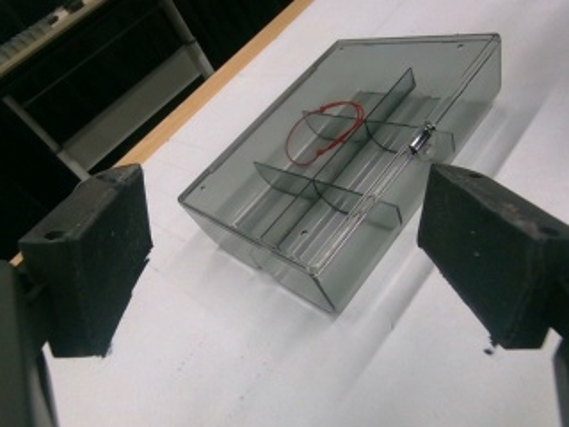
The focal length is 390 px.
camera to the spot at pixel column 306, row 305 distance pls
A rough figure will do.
22 cm.
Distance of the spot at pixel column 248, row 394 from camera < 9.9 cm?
Nope.
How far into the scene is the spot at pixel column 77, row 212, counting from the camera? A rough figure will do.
8 cm.
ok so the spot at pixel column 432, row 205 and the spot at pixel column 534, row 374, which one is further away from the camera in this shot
The spot at pixel column 534, row 374.
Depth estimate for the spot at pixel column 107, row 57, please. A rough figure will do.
151 cm.
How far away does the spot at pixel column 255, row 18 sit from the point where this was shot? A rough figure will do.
184 cm.
